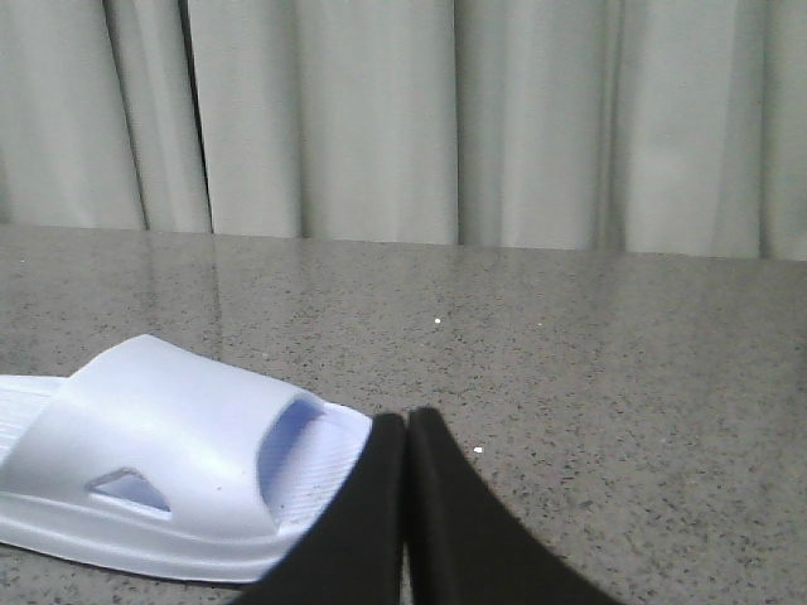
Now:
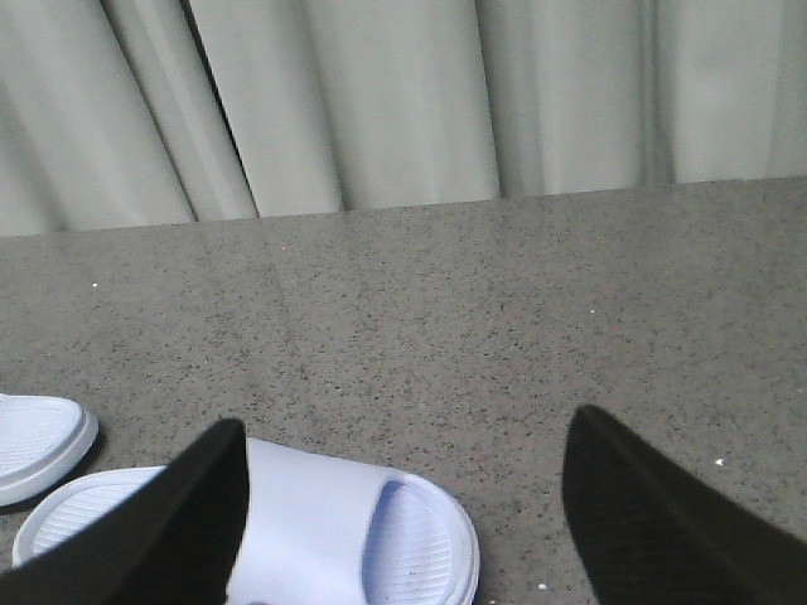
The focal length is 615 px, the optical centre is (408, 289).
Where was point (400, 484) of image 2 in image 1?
[318, 413]
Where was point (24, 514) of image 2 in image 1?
out of view
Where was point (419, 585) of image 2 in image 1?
[320, 495]
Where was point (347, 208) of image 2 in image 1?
[305, 236]
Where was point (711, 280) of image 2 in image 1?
[658, 314]
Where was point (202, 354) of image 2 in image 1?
[122, 318]
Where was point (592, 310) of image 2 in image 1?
[539, 323]
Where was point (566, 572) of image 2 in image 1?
hidden
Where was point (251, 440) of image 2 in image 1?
[159, 340]
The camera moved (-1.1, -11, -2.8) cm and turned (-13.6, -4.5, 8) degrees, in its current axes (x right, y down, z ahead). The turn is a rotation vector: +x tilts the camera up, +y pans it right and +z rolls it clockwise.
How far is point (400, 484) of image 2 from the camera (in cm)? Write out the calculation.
Match in image 1: (318, 413)
Lens distortion: small
Corrected for the turn = (318, 413) rotated by (13.6, 4.5, -8) degrees = (376, 273)
Disparity in y = 273 - 484 = -211 px
Pixels from centre = 273 - 289 = -16 px
Depth = (focal length × move down - pixels from centre × move ahead) / disparity = (615 × (-11) - (-16) × (-2.8)) / (-211) = (-6765 - 44.8) / (-211) = -6809.8 / (-211) = 32.3 cm
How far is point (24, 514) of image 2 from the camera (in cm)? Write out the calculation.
Match in image 1: out of view, so can't triangulate
Estimated depth ≈ 37.0 cm
